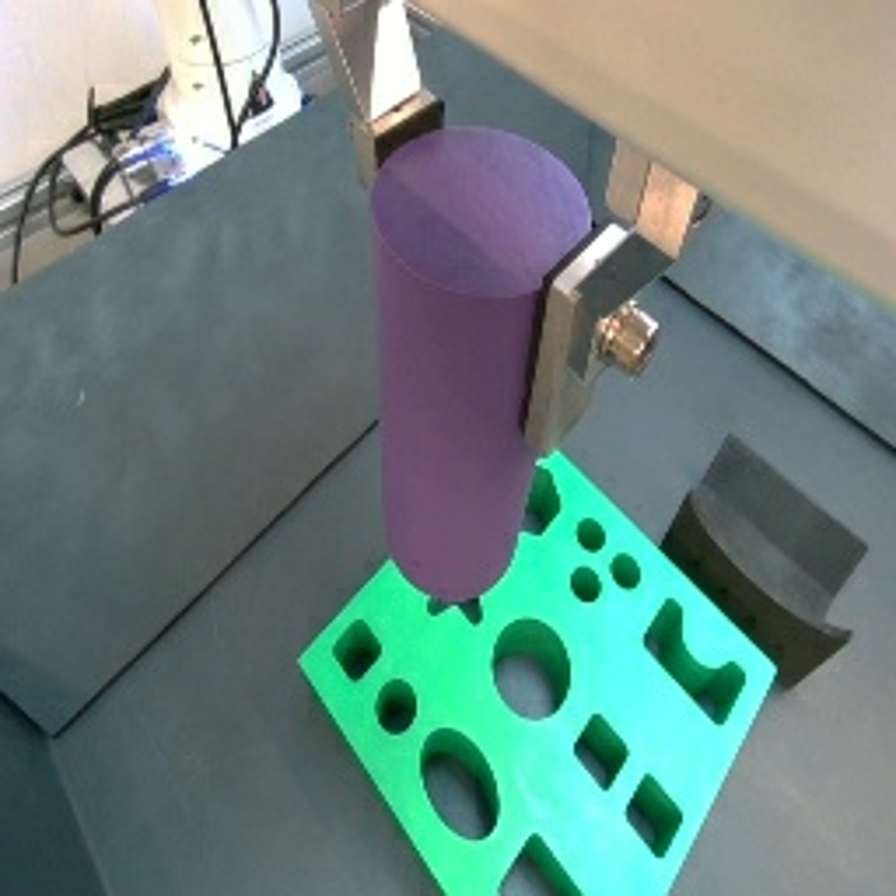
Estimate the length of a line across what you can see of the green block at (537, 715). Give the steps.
Actual span ≈ 22.9 cm
Edge pixels: (415, 839), (679, 574)
Apparent span = √((679 − 415)² + (839 − 574)²) = 374 px
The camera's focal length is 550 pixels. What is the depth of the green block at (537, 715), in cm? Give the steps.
Distance = focal length × actual span / apparent span = 550 × 22.9 / 374 = 33.7 cm
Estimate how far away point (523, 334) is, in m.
0.117
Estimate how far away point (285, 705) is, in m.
0.404
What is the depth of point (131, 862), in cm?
35.6
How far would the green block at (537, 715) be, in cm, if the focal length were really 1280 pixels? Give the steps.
Distance = focal length × actual span / apparent span = 1280 × 22.9 / 374 = 78.4 cm
